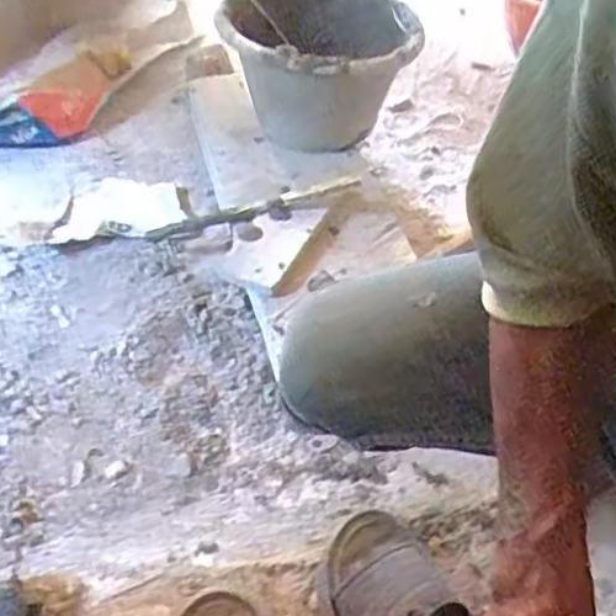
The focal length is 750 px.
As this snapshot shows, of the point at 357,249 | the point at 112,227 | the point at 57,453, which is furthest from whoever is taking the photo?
the point at 112,227

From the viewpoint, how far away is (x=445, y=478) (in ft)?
2.550

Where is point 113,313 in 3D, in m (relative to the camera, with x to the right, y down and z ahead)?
(-0.238, 0.007, 0.929)

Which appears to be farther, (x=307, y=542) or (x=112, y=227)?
(x=112, y=227)

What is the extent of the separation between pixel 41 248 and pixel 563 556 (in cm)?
80.4

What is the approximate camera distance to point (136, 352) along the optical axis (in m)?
0.874

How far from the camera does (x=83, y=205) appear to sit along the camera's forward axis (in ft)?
3.479

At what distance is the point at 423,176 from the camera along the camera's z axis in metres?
1.138

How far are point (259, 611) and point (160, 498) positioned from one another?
15.6cm

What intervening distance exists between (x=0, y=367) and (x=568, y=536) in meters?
0.692

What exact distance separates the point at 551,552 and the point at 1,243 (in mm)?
845

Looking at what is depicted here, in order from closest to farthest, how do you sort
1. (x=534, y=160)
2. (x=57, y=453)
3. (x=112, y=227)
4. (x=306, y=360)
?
(x=534, y=160), (x=306, y=360), (x=57, y=453), (x=112, y=227)

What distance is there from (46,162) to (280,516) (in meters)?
0.683

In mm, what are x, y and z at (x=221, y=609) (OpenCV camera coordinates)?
(-75, 261, 654)

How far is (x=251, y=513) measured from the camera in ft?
2.471

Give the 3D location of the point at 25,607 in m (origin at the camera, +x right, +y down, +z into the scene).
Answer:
(-0.253, 0.269, 0.684)

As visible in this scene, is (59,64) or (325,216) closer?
(325,216)

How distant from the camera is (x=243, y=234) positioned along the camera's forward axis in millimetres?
896

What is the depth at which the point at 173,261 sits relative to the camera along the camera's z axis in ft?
3.250

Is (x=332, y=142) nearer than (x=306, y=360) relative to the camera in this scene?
No

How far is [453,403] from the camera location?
53.5cm

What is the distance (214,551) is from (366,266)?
1.206 feet

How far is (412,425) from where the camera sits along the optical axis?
0.540 meters
